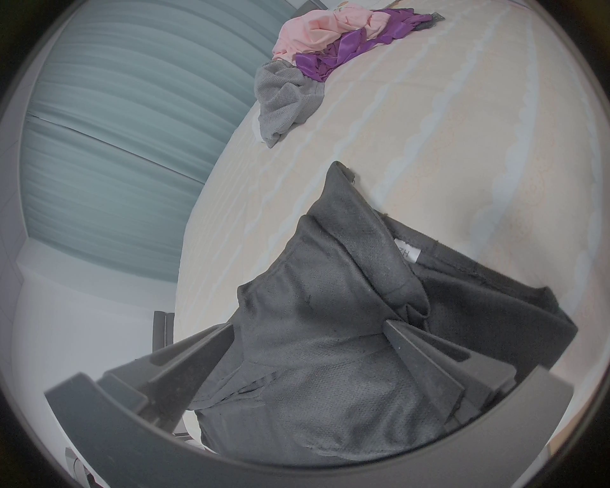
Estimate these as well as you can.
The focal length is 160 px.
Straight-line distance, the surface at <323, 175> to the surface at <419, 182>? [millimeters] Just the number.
102

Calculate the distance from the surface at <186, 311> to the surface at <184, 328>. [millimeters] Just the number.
74

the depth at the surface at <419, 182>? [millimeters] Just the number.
103

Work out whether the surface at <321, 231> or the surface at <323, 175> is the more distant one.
surface at <323, 175>

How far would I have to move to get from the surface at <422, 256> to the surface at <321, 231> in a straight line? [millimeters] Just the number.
79

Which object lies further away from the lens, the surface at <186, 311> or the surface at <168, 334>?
surface at <168, 334>

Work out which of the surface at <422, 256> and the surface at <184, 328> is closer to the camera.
surface at <422, 256>

